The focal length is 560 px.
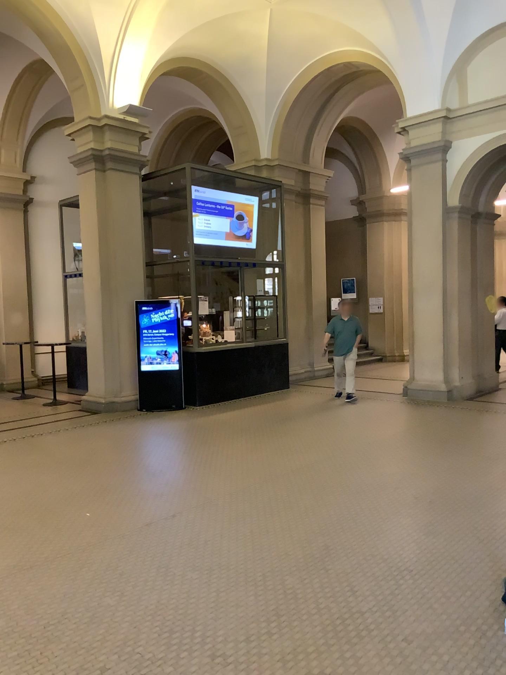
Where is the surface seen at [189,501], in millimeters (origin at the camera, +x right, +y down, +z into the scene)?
(-522, 1434, 4707)

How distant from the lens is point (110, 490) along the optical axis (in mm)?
4988

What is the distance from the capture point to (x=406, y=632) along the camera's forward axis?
9.10 feet

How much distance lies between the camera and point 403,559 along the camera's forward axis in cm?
355

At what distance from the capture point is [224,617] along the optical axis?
9.68 ft

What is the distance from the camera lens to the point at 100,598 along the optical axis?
3.18 metres

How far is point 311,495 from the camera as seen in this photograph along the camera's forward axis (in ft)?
15.6

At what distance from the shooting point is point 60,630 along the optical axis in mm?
2879

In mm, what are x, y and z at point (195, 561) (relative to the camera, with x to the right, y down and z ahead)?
(-365, 1483, 3592)

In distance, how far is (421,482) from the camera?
498cm

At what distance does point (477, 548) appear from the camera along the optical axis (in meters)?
3.66

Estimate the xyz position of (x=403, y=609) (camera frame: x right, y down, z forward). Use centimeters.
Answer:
(80, 148, 298)

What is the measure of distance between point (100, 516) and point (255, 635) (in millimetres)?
2013

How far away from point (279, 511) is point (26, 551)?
1.86 m
